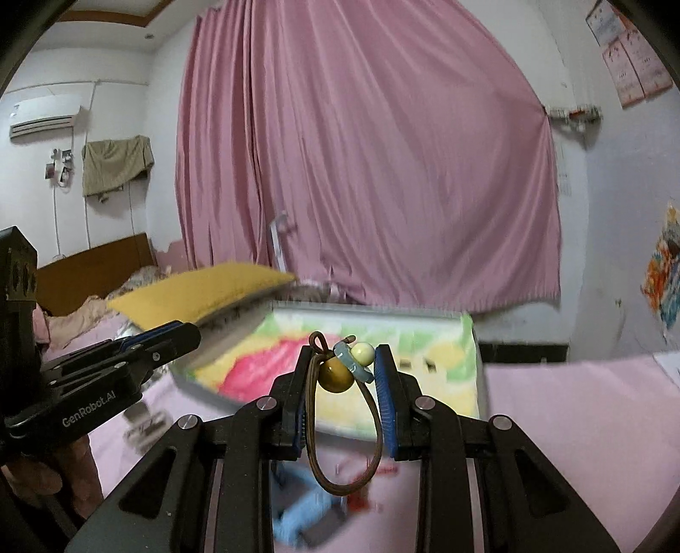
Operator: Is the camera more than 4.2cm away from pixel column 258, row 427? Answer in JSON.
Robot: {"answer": true}
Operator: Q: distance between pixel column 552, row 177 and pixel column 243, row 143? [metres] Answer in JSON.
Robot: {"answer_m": 1.725}
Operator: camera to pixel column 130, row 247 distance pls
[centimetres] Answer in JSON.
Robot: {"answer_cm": 187.1}
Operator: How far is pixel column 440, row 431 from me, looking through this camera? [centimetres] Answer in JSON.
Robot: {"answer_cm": 6.0}
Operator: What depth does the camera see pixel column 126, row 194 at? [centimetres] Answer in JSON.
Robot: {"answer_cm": 179.7}
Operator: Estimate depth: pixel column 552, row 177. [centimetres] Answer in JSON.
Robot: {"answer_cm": 88.3}
